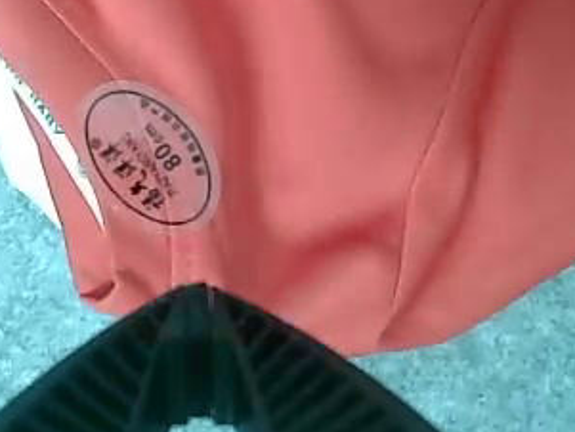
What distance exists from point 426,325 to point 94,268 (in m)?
0.08

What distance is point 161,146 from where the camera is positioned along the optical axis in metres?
0.19

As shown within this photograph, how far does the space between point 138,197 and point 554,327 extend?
123 millimetres

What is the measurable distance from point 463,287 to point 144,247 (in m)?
0.08

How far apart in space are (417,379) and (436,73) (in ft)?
0.30

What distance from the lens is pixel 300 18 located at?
0.640 feet

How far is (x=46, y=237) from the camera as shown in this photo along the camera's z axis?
0.25 m

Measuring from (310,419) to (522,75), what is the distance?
135 mm

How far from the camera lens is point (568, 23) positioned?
8.21 inches

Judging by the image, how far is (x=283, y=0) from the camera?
0.19 m

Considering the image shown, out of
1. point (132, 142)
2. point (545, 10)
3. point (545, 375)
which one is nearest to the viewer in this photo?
point (132, 142)

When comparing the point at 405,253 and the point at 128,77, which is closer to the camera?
the point at 128,77

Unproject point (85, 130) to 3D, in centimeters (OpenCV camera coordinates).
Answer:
(-4.4, -1.8, 18.5)

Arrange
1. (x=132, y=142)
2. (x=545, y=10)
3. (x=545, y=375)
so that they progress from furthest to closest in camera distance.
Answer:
(x=545, y=375) > (x=545, y=10) > (x=132, y=142)

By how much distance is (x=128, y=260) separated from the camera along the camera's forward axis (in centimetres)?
18.6

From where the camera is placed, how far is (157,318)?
0.405ft

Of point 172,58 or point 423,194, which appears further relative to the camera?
point 423,194

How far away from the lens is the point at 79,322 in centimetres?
25.9

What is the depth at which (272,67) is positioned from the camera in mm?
198

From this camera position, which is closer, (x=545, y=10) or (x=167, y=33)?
(x=167, y=33)

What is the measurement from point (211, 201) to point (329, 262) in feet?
0.12

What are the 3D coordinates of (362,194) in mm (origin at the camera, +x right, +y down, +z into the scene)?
(18, -5, 209)

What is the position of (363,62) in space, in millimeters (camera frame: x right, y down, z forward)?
(18, -36, 200)
